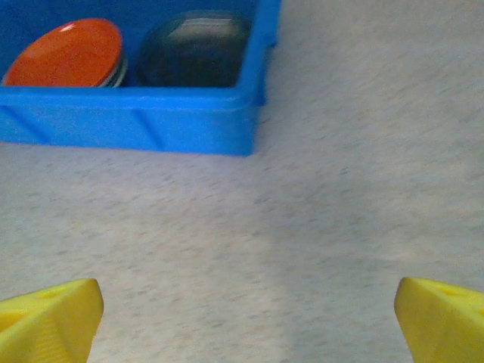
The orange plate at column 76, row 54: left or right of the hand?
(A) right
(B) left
(B) left
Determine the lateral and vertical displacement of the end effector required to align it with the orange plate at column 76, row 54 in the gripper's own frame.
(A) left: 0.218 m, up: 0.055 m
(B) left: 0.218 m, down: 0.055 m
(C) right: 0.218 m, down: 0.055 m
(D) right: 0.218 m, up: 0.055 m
(A) left: 0.218 m, up: 0.055 m
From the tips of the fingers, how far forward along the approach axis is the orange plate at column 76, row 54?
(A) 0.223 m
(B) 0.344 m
(B) 0.344 m
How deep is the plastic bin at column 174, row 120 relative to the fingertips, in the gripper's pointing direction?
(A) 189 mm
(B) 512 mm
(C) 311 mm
(A) 189 mm
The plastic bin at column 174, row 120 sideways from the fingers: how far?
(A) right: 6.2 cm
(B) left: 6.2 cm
(B) left: 6.2 cm
